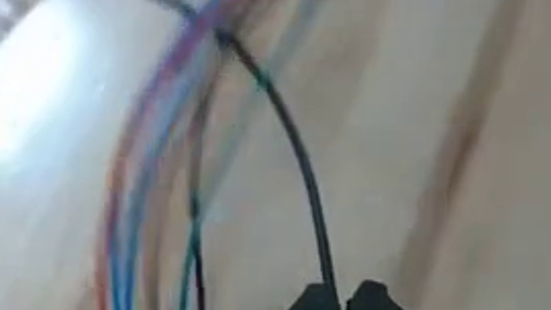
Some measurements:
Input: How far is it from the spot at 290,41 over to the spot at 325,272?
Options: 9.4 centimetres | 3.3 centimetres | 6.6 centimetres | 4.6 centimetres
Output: 9.4 centimetres
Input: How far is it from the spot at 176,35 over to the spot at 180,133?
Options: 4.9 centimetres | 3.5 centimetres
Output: 4.9 centimetres
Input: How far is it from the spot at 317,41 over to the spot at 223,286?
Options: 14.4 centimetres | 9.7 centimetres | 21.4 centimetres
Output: 9.7 centimetres
